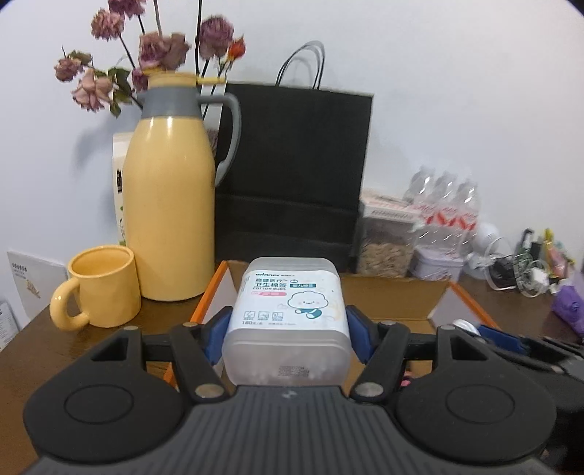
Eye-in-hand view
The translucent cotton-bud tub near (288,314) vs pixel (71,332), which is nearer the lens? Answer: Pretty sure it's the translucent cotton-bud tub near (288,314).
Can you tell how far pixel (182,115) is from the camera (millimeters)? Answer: Around 304 mm.
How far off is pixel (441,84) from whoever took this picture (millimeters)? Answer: Pixel (441,84) sits about 465 mm away.
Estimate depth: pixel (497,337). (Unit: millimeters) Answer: It's 224 mm away.
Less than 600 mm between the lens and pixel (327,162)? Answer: Yes
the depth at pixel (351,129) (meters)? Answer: It's 0.411 m away.
